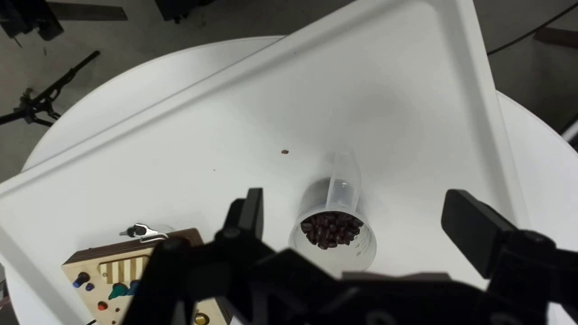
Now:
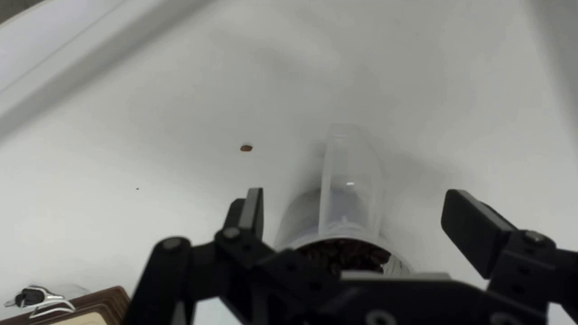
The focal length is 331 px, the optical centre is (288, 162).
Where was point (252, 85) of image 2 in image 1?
[292, 115]
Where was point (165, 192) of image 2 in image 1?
[231, 173]
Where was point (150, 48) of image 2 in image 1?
[232, 88]
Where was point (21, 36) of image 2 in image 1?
[154, 74]
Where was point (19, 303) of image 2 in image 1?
[131, 233]
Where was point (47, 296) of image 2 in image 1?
[148, 231]
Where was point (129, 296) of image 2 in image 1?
[199, 235]
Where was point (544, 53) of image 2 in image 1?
[468, 113]
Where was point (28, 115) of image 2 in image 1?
[153, 121]
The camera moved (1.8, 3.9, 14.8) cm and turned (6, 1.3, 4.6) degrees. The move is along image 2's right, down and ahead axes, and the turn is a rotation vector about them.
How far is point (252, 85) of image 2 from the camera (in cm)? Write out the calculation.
Match in image 1: (292, 115)
Lens distortion: small
Corrected for the turn = (292, 115) rotated by (-6, -1.3, -4.6) degrees = (282, 150)
Shift in y = 150 - 85 = 65 px
Pixels from centre = 150 - 162 = -12 px
Depth = (focal length · move down - pixels from centre · move ahead) / shift = (331 · 3.9 - (-12) · 14.8) / 65 = (1290.9 - (-177.6)) / 65 = 1468.5 / 65 = 22.6 cm
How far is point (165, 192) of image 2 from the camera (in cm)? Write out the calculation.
Match in image 1: (231, 173)
Lens distortion: small
Corrected for the turn = (231, 173) rotated by (-6, -1.3, -4.6) degrees = (225, 213)
Shift in x = 225 - 165 = 60 px
Pixels from centre = 225 - 288 = -63 px
Depth = (focal length · move right - pixels from centre · move ahead) / shift = (331 · 1.8 - (-63) · 14.8) / 60 = (595.8 - (-932.4)) / 60 = 1528.2 / 60 = 25.5 cm
